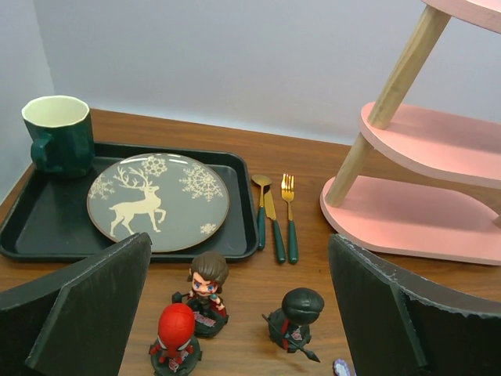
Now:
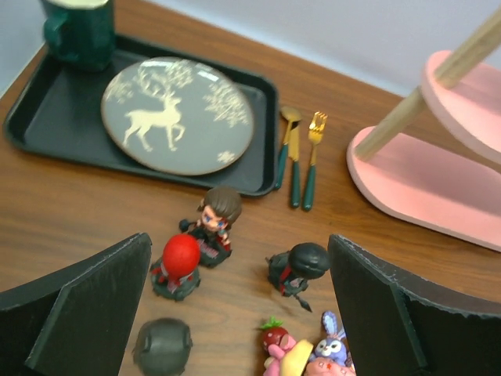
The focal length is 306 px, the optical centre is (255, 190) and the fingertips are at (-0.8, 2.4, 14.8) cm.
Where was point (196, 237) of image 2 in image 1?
[191, 308]
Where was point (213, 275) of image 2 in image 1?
[214, 345]
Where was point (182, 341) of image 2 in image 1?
out of view
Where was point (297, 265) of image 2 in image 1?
[291, 311]
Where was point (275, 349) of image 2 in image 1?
out of view
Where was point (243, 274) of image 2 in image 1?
[243, 338]
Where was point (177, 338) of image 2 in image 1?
out of view
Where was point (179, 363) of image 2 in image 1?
out of view
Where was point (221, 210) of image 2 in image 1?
[208, 273]
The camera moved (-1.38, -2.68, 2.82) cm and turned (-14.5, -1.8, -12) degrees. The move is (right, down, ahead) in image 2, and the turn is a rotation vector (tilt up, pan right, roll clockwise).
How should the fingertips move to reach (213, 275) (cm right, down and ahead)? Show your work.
Same point in image 1: (214, 345)
Lens distortion: small
Corrected for the turn = (214, 345) rotated by (14.5, 1.8, 12) degrees = (206, 248)
Shift in y = 248 - 275 = -27 px
Pixels from centre = 248 - 190 = 58 px
Depth = (focal length · move down - pixels from centre · move ahead) / shift = (306 · (-2.68) - 58 · 2.82) / (-27) = (-820.08 - 163.56) / (-27) = -983.64 / (-27) = 36.4 cm
Right of the camera = (x - centre x) · depth / focal length = (213 - 255) · 36.4 / 306 = -5.0 cm
Down from the camera = (y - centre y) · depth / focal length = (275 - 190) · 36.4 / 306 = 10.1 cm
From the fingertips = (right, down, depth) - fingertips = (-5.0, 10.1, 36.4) - (-0.8, 2.4, 14.8) = (-4.2, 7.7, 21.6) cm
Would closing now pinch that exact spot? no
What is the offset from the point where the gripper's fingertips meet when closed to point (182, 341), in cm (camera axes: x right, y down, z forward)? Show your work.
Same point in image 1: out of view, so can't triangulate
Depth by eye ≈ 24.1 cm
Right of the camera ≈ -5.9 cm
Down from the camera ≈ 12.0 cm
From the fingertips = (right, down, depth) - fingertips = (-5.9, 12.0, 24.1) - (-0.8, 2.4, 14.8) = (-5.1, 9.6, 9.3) cm
Would closing now pinch that exact spot? no
